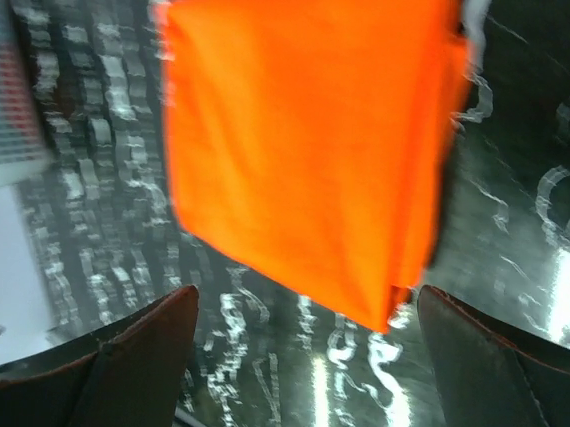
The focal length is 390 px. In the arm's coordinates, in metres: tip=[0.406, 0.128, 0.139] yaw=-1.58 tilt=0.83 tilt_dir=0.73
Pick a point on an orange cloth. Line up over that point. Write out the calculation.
Orange cloth: at (310, 107)
Going straight down, the gripper lands at: (415, 233)
Error right in the image ≈ -0.073 m
Error up in the image ≈ 0.072 m
Image right, in the arm's axes = (cos(yaw), sin(yaw)) = (cos(-1.58), sin(-1.58)) = (-0.009, -1.000)
Image up, in the arm's axes = (-sin(yaw), cos(yaw)) = (1.000, -0.009)
Move = error right × image right + error up × image up = -0.073 × (-0.009, -1.000) + 0.072 × (1.000, -0.009) = (0.073, 0.072) m
Target = tip + move = (0.406, 0.128) + (0.073, 0.072) = (0.479, 0.200) m
Distance to move = √(0.073² + 0.072²) = 0.103 m
Lined up already (within 0.02 m)? 0.103 ≥ 0.02, so no
